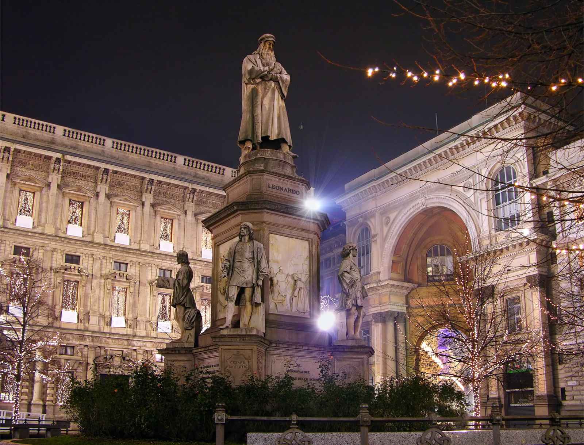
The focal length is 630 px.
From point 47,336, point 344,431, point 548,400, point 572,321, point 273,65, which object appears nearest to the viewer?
point 344,431

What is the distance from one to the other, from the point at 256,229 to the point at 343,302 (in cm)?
272

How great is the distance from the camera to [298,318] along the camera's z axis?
1458 cm

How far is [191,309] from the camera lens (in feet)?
50.6

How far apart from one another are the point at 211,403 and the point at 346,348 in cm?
426

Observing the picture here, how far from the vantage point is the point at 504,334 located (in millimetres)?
29547

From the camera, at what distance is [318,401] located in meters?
11.9

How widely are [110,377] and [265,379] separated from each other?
325 centimetres

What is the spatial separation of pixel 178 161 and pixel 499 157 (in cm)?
2511

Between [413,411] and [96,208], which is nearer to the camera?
[413,411]

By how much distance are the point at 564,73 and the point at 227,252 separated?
28.3 feet

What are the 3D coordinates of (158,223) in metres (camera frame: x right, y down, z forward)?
(-10.10, 0.08, 47.62)

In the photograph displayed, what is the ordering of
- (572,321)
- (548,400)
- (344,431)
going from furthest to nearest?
(548,400) → (572,321) → (344,431)

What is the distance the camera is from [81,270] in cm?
4297

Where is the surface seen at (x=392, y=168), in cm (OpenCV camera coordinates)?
(787, -424, 4894)

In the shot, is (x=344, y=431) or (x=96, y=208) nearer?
(x=344, y=431)

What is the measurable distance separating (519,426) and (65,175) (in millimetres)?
38023

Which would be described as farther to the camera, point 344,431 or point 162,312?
point 162,312

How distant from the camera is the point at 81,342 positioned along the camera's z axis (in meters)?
41.5

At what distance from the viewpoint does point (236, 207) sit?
15.1 meters

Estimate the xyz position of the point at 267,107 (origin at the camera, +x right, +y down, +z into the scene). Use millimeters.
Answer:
(-641, -3026, 16562)

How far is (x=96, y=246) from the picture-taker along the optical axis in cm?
4431

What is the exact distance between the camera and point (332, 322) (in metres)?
45.6
